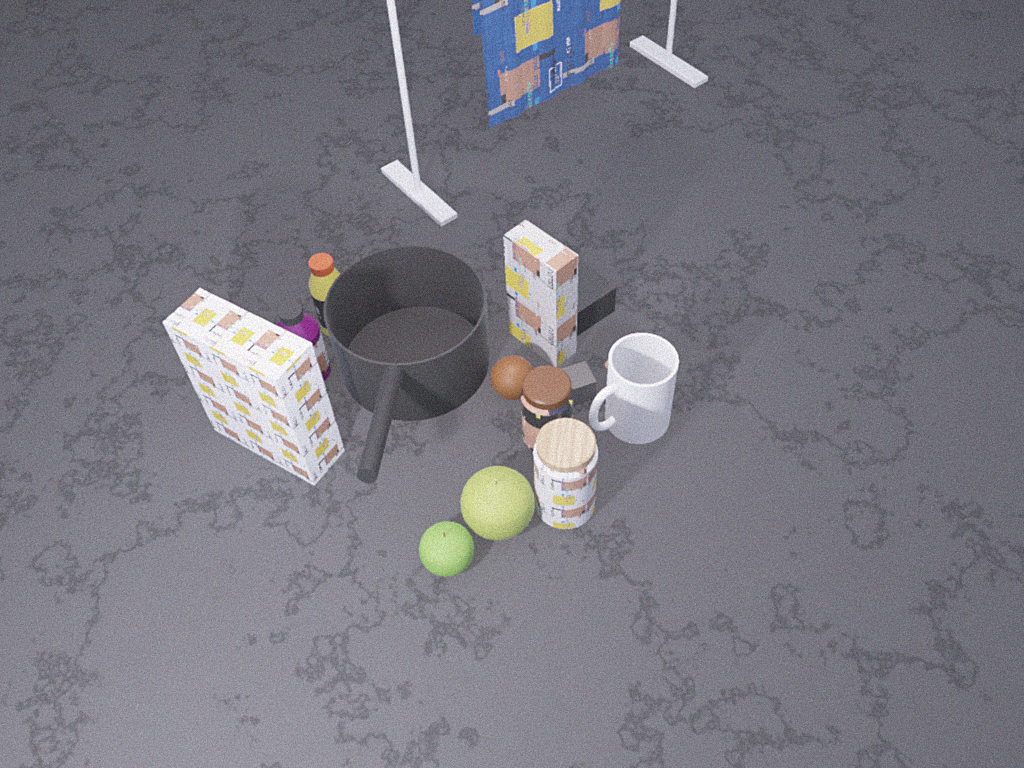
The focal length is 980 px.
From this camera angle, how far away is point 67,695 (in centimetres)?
102.3

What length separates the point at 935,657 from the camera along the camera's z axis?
1.014 metres

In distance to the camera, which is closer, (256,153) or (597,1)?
(597,1)

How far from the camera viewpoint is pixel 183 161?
155.8 cm

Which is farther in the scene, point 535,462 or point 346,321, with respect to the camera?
point 346,321

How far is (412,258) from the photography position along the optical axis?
1.270m

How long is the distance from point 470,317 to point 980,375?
2.160 feet

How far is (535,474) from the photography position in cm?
107.2

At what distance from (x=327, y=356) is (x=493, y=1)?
0.535 m

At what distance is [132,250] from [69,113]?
38.5 centimetres

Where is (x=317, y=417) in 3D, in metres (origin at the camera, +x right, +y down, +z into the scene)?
(-0.222, 0.038, 1.113)

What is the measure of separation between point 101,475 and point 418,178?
2.013 ft

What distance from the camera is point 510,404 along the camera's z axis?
1236 millimetres

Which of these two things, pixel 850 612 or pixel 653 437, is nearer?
pixel 850 612

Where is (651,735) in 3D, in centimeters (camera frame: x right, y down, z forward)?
(14.0, 35.2, 97.5)

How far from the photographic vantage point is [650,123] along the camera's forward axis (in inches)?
61.94

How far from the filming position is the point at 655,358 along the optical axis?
117.4 cm
